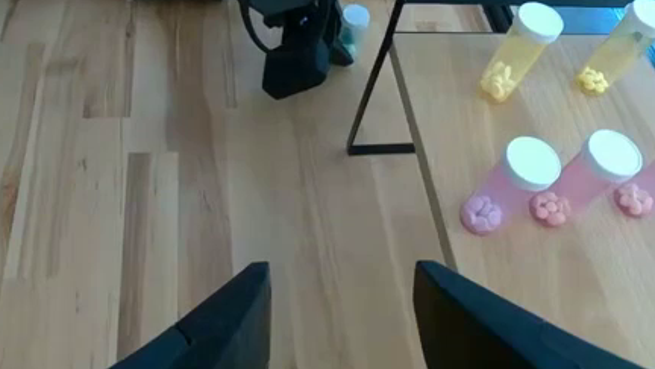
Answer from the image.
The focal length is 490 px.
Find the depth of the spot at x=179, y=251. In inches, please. Around 15.5 inches.
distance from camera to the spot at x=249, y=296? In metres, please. Around 0.084 metres.
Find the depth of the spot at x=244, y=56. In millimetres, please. Around 509 millimetres.
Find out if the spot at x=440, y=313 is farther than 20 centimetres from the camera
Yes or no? No.
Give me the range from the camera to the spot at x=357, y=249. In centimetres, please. Around 42.2 centimetres.
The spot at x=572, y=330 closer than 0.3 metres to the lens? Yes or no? Yes.
